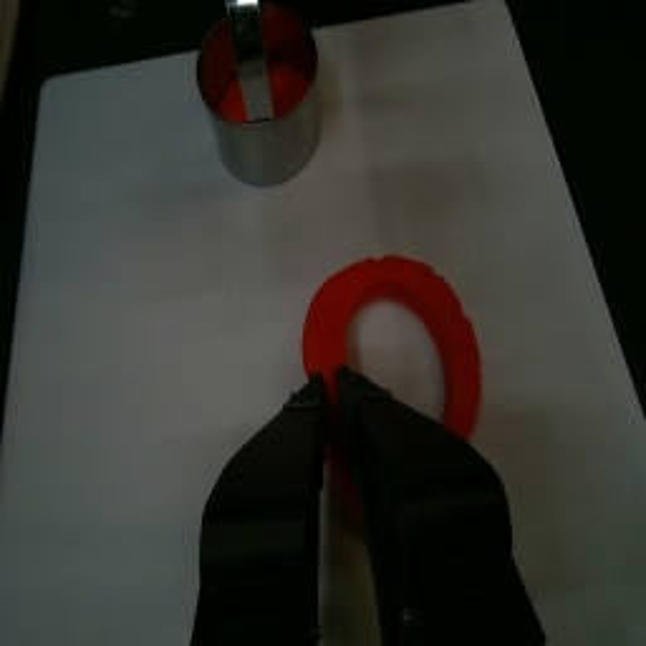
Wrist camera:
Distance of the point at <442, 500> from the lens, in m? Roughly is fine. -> About 0.07 metres.
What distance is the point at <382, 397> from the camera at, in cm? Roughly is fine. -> 12 centimetres.
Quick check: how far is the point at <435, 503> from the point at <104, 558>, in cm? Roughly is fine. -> ~14 centimetres
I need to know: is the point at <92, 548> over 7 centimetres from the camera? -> Yes.
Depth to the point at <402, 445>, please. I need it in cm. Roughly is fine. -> Somewhere near 9 centimetres.
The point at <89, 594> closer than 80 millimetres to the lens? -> No.
